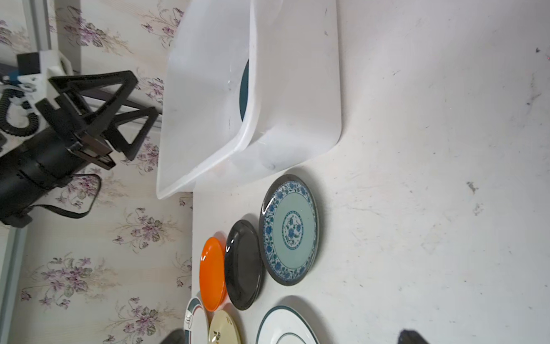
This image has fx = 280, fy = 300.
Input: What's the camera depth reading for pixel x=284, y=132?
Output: Around 31.2 cm.
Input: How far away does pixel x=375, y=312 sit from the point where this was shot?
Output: Around 28.7 cm.
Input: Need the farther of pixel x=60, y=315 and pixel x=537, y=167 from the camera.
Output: Pixel x=60, y=315.
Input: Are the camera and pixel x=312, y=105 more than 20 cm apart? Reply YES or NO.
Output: YES.
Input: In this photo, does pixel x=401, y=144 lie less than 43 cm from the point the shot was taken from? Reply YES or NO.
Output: YES.
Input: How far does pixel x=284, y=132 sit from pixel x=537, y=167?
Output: Around 21.7 cm.
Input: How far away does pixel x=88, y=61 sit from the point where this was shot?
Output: Around 77.5 cm.
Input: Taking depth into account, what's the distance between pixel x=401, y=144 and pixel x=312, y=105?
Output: Around 10.5 cm.
